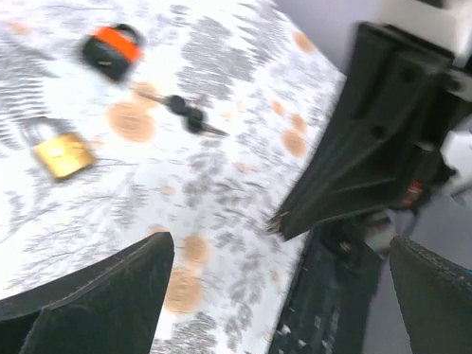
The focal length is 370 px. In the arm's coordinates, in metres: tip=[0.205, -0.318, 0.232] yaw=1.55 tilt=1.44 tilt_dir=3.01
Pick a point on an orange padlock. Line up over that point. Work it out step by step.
Orange padlock: at (113, 46)
Going straight down, the gripper lands at: (113, 324)
Gap right in the picture ≈ -0.067 m
Gap up in the picture ≈ 0.243 m
Picture right, in the arm's axes = (cos(yaw), sin(yaw)) = (cos(1.55), sin(1.55)) = (0.021, 1.000)
Picture up, in the arm's axes = (-sin(yaw), cos(yaw)) = (-1.000, 0.021)
Move = gap right * picture right + gap up * picture up = -0.067 * (0.021, 1.000) + 0.243 * (-1.000, 0.021) = (-0.244, -0.062) m
Goal = tip + move = (0.205, -0.318) + (-0.244, -0.062) = (-0.039, -0.380) m
Distance to move = sqrt((-0.244)^2 + (-0.062)^2) = 0.252 m
Lined up already (within 0.02 m)? 0.252 >= 0.02, so no
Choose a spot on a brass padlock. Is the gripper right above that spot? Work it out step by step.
Brass padlock: at (63, 152)
Going straight down, the gripper lands at: (113, 324)
Gap right in the picture ≈ -0.075 m
Gap up in the picture ≈ 0.124 m
Picture right, in the arm's axes = (cos(yaw), sin(yaw)) = (cos(1.55), sin(1.55)) = (0.021, 1.000)
Picture up, in the arm's axes = (-sin(yaw), cos(yaw)) = (-1.000, 0.021)
Move = gap right * picture right + gap up * picture up = -0.075 * (0.021, 1.000) + 0.124 * (-1.000, 0.021) = (-0.126, -0.072) m
Goal = tip + move = (0.205, -0.318) + (-0.126, -0.072) = (0.079, -0.390) m
Distance to move = sqrt((-0.126)^2 + (-0.072)^2) = 0.145 m
Lined up (within 0.02 m)? 0.145 >= 0.02, so no
